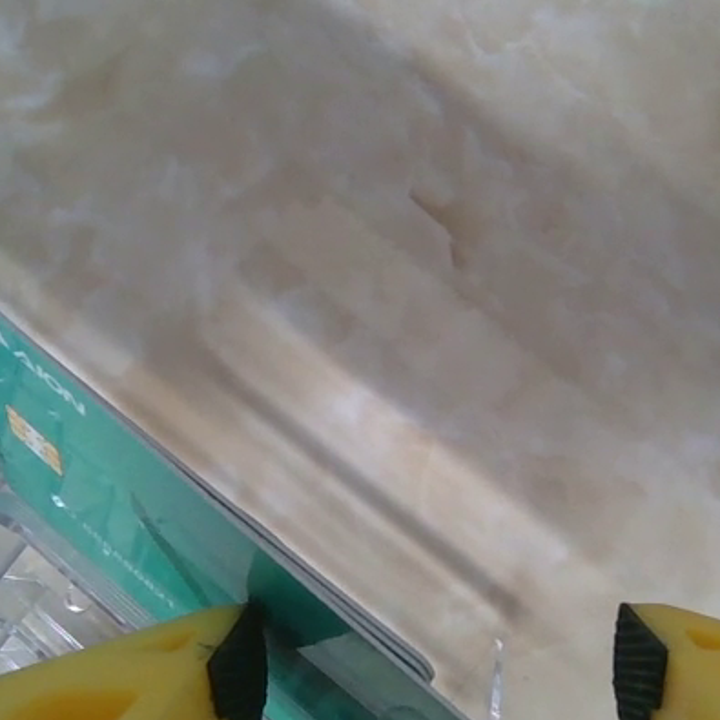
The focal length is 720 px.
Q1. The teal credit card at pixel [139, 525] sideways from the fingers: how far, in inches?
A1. 1.6 in left

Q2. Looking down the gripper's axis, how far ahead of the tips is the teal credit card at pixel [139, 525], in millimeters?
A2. approx. 8 mm

